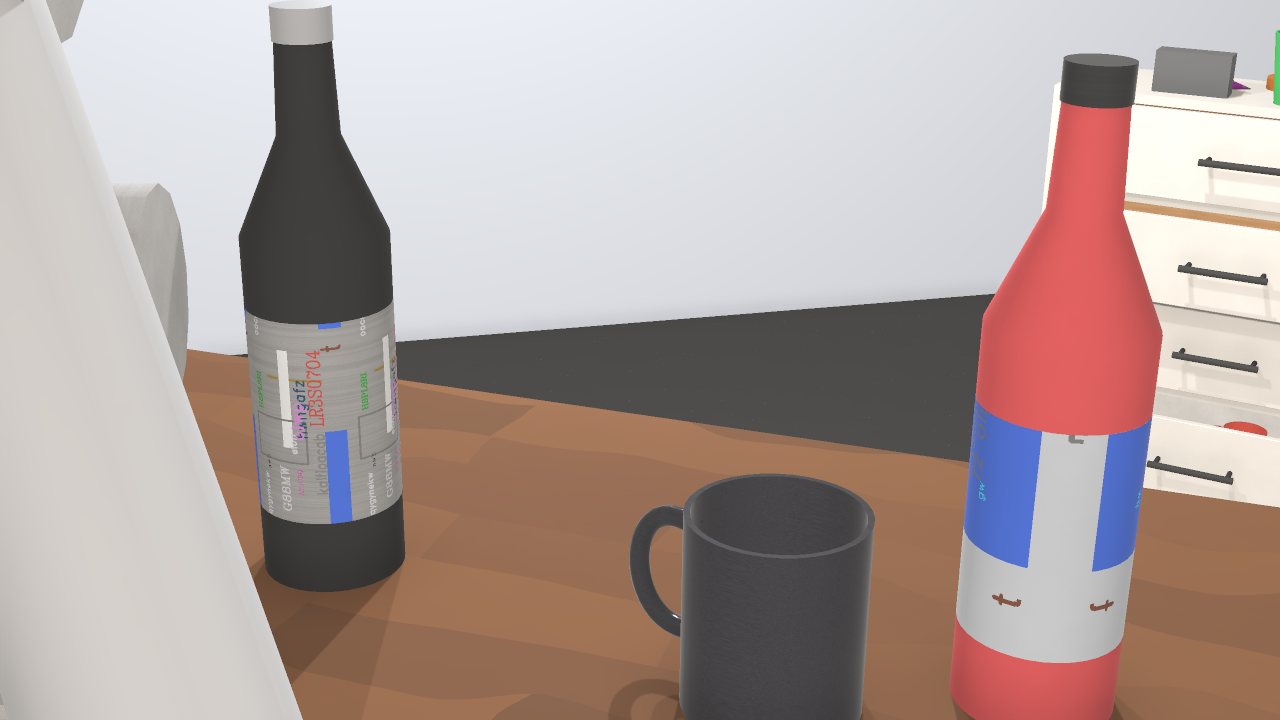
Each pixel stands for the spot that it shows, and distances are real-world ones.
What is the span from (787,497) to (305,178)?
281 mm

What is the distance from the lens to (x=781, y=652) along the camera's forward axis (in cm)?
69.6

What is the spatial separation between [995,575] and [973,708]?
72 mm

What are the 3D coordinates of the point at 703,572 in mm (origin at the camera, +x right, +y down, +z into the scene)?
(28, 93, 702)

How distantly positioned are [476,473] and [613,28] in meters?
2.772

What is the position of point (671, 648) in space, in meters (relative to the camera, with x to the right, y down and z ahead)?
(0.016, 0.144, 0.798)

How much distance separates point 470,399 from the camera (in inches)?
43.39

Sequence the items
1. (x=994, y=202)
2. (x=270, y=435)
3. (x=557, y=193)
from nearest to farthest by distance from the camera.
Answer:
1. (x=270, y=435)
2. (x=557, y=193)
3. (x=994, y=202)

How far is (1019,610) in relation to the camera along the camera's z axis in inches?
27.91

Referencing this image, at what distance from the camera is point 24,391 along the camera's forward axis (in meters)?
0.454

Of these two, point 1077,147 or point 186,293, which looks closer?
point 1077,147

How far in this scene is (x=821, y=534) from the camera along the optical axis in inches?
29.90

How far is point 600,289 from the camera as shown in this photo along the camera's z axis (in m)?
3.848

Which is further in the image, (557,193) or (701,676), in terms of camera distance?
(557,193)

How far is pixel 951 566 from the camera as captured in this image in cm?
88.2

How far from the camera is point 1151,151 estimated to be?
252.2 centimetres

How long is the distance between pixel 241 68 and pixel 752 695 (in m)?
2.994
